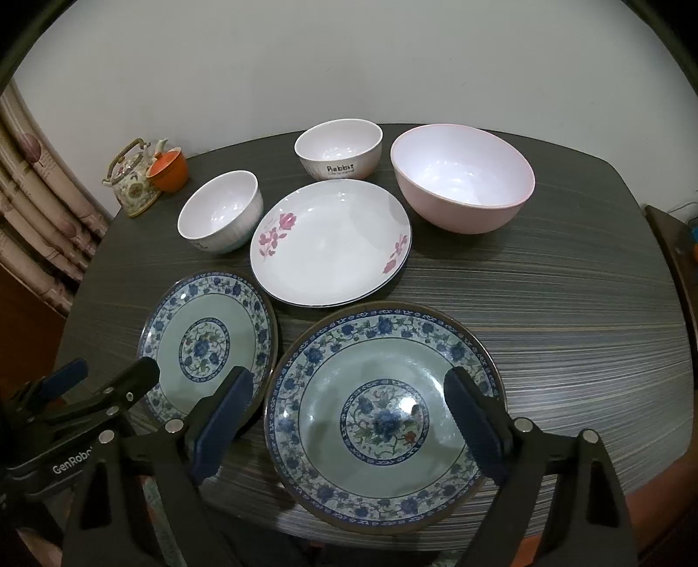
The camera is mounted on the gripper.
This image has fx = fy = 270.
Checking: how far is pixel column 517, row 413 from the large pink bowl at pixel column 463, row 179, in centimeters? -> 25.8 centimeters
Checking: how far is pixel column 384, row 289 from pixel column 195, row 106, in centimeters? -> 51.9 centimeters
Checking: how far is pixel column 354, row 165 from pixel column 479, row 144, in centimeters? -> 14.9 centimeters
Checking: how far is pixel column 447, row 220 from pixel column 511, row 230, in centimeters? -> 11.1 centimeters
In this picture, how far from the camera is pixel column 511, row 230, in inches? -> 10.4 inches
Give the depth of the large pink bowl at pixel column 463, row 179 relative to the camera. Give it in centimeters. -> 27.8 centimeters
